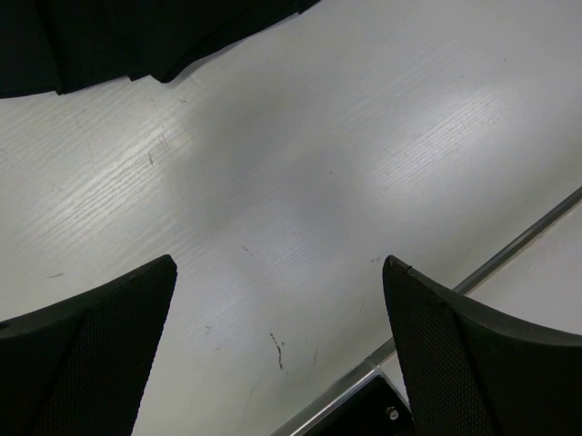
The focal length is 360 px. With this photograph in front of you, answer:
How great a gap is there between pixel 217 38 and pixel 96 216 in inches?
6.23

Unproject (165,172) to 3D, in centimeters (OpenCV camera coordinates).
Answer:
(-9.5, -3.8, 27.2)

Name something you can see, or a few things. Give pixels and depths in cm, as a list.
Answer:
- metal rail (509, 254): 36.6 cm

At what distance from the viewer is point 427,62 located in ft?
0.984

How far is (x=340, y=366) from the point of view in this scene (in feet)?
1.159

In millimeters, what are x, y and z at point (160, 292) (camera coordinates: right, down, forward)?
(-48, 26, 132)

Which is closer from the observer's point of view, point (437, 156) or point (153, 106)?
point (153, 106)

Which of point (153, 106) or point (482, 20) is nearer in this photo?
point (153, 106)

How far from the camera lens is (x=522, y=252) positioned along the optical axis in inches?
14.40

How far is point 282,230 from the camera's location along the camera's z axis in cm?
30.5

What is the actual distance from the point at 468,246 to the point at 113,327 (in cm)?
34.3

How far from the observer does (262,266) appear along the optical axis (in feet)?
1.012

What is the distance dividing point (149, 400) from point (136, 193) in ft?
0.607

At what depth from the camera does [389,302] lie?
0.135 metres

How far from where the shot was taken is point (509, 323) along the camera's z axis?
7.9 centimetres

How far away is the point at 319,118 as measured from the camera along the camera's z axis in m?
0.290

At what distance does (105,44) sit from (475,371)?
276mm
